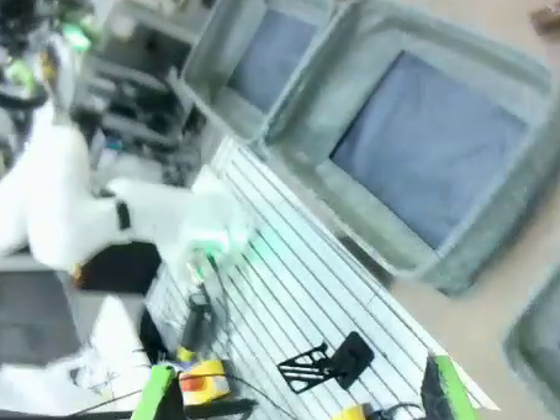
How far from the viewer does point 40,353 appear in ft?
9.67

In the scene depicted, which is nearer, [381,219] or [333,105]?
[381,219]

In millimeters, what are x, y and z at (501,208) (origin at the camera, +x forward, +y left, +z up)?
(328, -176, 4)

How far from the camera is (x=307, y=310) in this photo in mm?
744

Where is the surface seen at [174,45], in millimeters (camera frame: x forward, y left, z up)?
(2218, 554, 875)

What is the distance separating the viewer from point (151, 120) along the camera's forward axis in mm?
2279

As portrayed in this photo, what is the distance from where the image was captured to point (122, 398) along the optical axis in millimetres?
947

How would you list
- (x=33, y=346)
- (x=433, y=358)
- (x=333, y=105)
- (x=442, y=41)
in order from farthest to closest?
(x=33, y=346) → (x=333, y=105) → (x=442, y=41) → (x=433, y=358)

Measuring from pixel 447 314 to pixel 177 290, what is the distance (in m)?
0.72

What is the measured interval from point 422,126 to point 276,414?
564 mm

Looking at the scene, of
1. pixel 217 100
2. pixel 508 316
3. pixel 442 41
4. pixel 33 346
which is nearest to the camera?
pixel 508 316

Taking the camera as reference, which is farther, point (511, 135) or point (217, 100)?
point (217, 100)

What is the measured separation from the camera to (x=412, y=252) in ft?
1.44

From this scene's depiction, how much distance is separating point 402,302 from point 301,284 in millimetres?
314

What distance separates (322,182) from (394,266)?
0.18 metres

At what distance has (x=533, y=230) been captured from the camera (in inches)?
14.96

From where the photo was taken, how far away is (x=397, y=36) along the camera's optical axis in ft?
1.62

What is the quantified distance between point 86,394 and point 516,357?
1015mm

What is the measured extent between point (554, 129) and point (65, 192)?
2.295 ft

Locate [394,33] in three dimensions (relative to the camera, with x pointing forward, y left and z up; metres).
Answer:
(0.491, -0.132, 0.210)

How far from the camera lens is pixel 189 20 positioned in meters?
2.28

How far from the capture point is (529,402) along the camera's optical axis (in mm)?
347
